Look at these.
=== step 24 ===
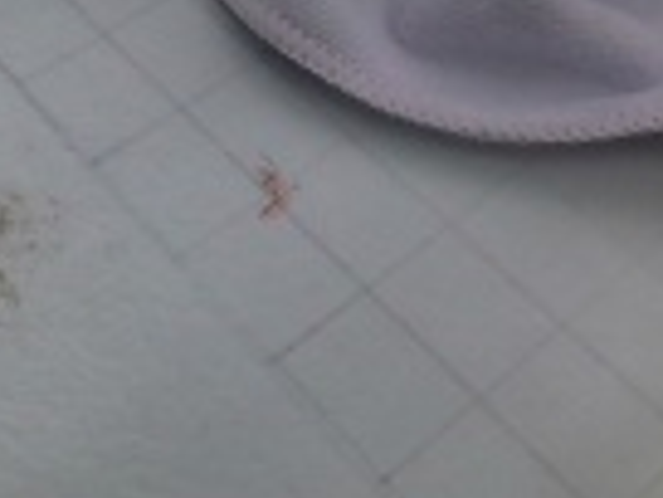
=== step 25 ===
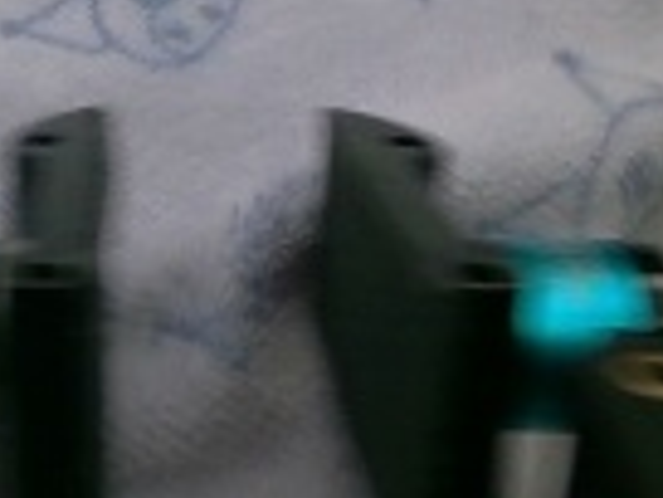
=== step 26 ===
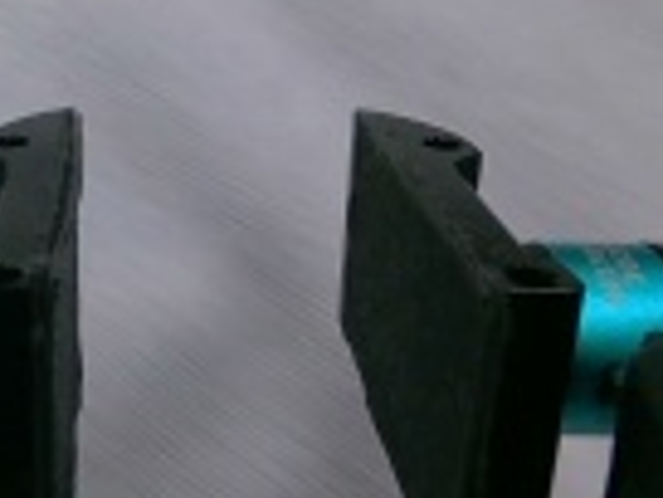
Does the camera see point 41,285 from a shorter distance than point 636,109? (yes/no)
yes
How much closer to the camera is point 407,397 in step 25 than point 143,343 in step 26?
59 mm
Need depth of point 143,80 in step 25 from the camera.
120 mm
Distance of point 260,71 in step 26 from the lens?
173 mm
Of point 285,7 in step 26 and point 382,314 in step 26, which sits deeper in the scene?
point 285,7 in step 26
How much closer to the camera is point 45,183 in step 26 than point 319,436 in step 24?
76 mm
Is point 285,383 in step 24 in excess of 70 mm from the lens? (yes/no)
yes
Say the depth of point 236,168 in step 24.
185 mm
